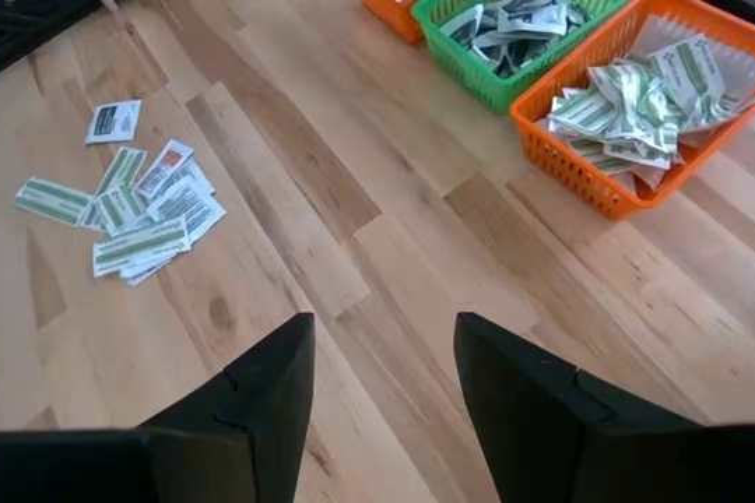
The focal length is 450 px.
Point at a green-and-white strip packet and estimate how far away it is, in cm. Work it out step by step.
Location: (55, 201)
Edge pixels: (47, 217), (59, 184)
Apparent span = √((59 - 47)² + (217 - 184)²) = 35 px
True span ≈ 3.5 cm
Distance from the camera = focal length × true span / apparent span = 450 × 3.5 / 35 = 45.0 cm
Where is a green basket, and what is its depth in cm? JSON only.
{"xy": [497, 90], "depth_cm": 33.5}
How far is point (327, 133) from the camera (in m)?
0.406
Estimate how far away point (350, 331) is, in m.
0.335
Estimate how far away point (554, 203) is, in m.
0.338
